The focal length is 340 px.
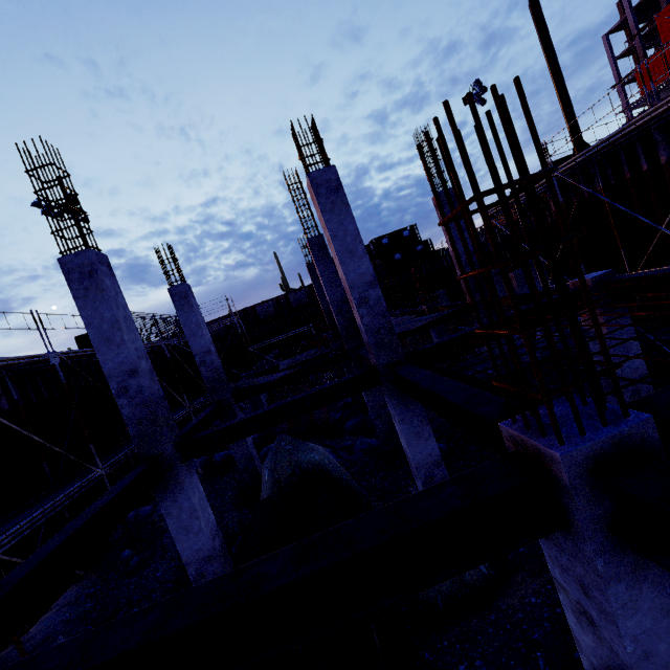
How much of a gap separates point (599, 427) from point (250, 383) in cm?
1169

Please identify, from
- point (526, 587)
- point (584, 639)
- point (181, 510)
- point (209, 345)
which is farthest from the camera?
point (209, 345)

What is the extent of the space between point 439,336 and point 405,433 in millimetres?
11202

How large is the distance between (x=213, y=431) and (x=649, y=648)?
644 centimetres

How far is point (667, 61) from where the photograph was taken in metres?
48.6

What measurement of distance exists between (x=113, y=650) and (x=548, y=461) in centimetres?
274

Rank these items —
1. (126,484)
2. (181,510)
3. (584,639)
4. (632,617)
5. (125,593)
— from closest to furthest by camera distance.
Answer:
(632,617) → (584,639) → (126,484) → (181,510) → (125,593)

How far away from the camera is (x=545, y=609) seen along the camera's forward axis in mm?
5125

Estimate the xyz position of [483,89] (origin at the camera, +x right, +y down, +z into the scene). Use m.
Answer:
(12.31, -20.40, 27.84)

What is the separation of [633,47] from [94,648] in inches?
3134

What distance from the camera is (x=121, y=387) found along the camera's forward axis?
6457mm

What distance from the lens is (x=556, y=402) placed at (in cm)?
249

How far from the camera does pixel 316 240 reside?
11656 millimetres

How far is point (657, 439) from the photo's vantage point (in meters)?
1.94

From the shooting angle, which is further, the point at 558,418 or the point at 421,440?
the point at 421,440

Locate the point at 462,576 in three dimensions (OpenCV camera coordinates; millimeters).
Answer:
(2398, 4550, 6316)

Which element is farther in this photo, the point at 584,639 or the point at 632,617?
the point at 584,639

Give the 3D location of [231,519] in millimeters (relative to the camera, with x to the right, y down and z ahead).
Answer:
(-3189, 5714, 10359)

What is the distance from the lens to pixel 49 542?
12.9 ft

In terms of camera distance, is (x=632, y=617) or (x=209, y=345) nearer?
(x=632, y=617)

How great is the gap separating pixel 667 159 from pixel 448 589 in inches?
468

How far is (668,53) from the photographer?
1715 inches

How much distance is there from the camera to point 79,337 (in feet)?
74.5
